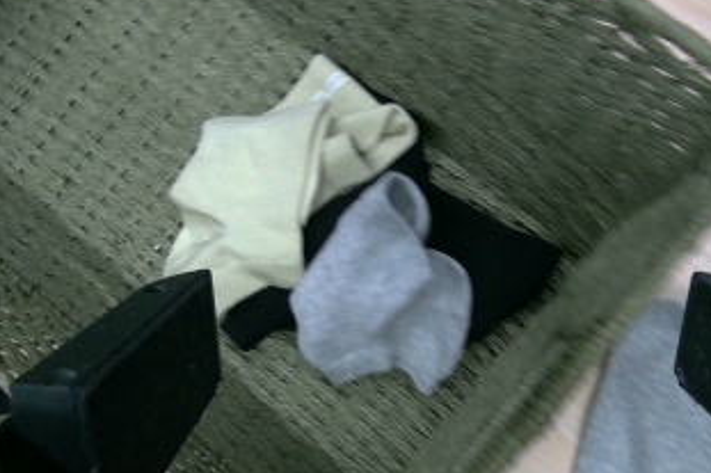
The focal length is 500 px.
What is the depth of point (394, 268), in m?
0.214
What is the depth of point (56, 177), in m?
0.290
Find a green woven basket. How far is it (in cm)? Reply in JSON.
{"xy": [604, 129], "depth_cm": 21.9}
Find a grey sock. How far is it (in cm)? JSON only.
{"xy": [382, 293], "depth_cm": 21.8}
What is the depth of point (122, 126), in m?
0.288
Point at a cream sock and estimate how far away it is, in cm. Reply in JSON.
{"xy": [277, 161], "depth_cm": 23.7}
